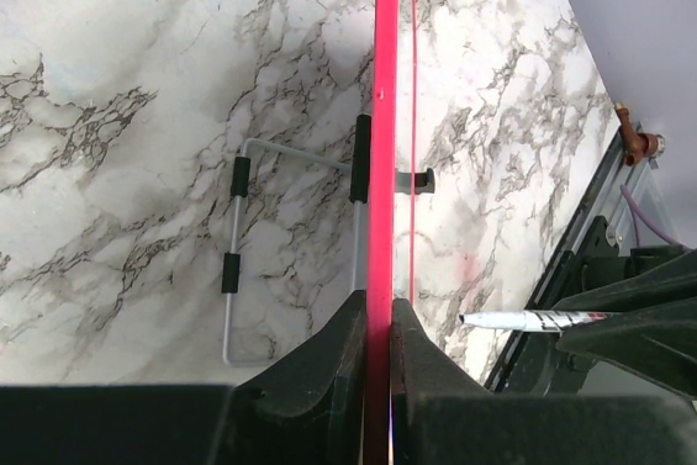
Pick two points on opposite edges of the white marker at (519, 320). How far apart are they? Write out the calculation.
Physical span ≈ 6.1 cm
Opposite edges: (460, 319), (590, 322)
Span in the image = √((590 − 460)² + (322 − 319)²) = 130 px
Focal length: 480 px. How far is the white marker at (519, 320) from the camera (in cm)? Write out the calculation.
Distance = focal length × physical span ÷ span in the image = 480 × 6.1 ÷ 130 = 22.5 cm
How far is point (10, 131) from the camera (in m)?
0.247
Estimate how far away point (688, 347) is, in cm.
21.9
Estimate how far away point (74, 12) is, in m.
0.269
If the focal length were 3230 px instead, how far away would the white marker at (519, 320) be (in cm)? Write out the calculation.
Distance = focal length × physical span ÷ span in the image = 3230 × 6.1 ÷ 130 = 151.6 cm
